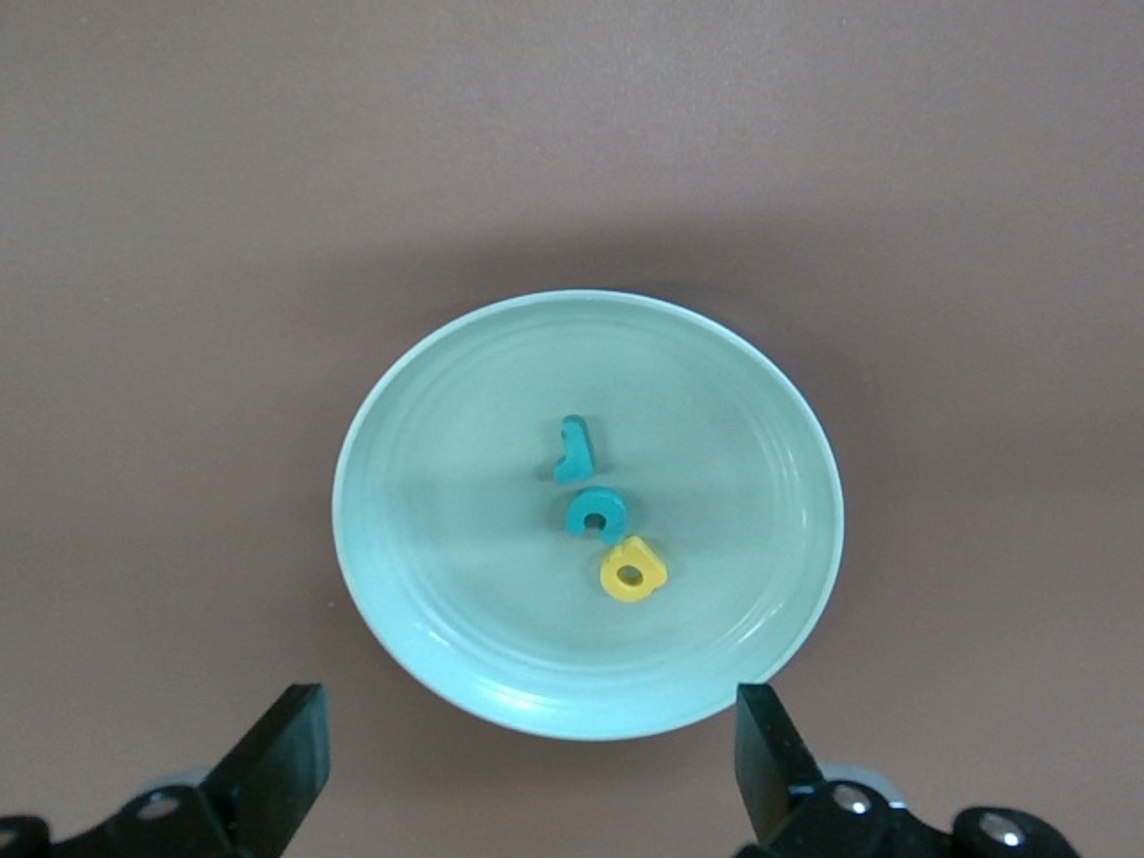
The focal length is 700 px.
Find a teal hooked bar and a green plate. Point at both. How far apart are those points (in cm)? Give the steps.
Teal hooked bar: at (574, 451), depth ≈ 27.1 cm
Green plate: at (429, 537), depth ≈ 29.3 cm
Difference in the image plane ≈ 7.1 cm
Depth difference = 29.3 − 27.1 = 2.2 cm
Distance = √(difference in the image plane² + depth difference²) = √(7.1² + 2.2²) = 7.4 cm
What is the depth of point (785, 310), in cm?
25.8
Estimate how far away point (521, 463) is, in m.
0.282
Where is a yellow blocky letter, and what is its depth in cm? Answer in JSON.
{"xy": [631, 569], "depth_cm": 29.7}
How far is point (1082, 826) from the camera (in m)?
0.344
